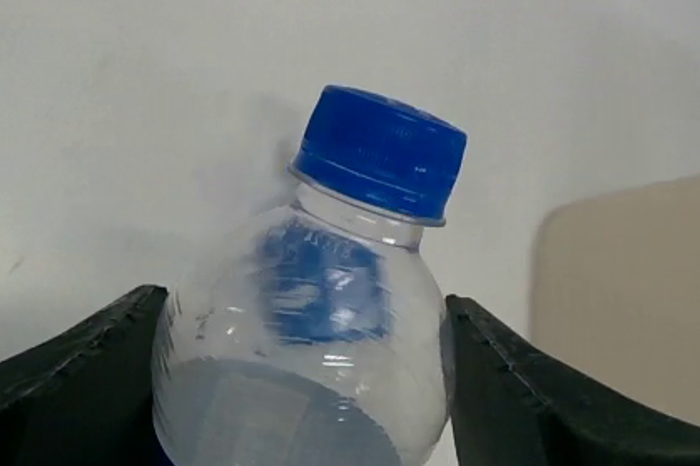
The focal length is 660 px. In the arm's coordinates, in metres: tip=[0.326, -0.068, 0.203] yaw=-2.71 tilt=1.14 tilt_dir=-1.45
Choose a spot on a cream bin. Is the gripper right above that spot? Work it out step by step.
Cream bin: at (692, 298)
Where the gripper would land: (302, 306)
Error right in the picture ≈ 0.290 m
Error up in the picture ≈ 0.015 m
Picture right, in the arm's axes = (cos(yaw), sin(yaw)) = (cos(-2.71), sin(-2.71)) = (-0.908, -0.418)
Picture up, in the arm's axes = (-sin(yaw), cos(yaw)) = (0.418, -0.908)
Move = error right * picture right + error up * picture up = 0.290 * (-0.908, -0.418) + 0.015 * (0.418, -0.908) = (-0.257, -0.135) m
Target = tip + move = (0.326, -0.068) + (-0.257, -0.135) = (0.069, -0.203) m
Length of the move = sqrt((-0.257)^2 + (-0.135)^2) = 0.290 m
Lined up (within 0.02 m)? 0.290 >= 0.02, so no
